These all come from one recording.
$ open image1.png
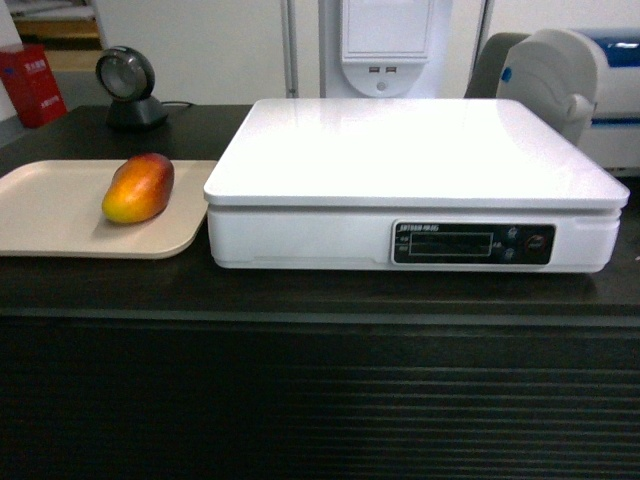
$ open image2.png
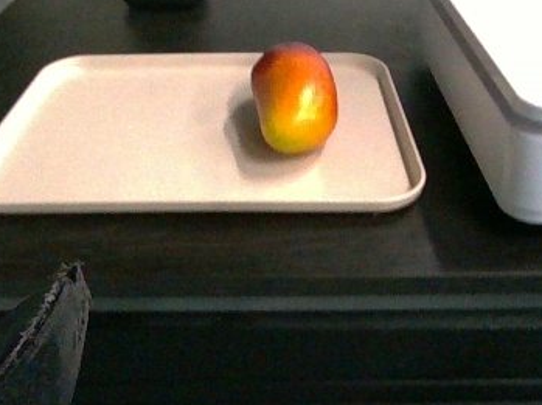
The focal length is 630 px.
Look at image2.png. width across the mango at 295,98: 0.06 meters.
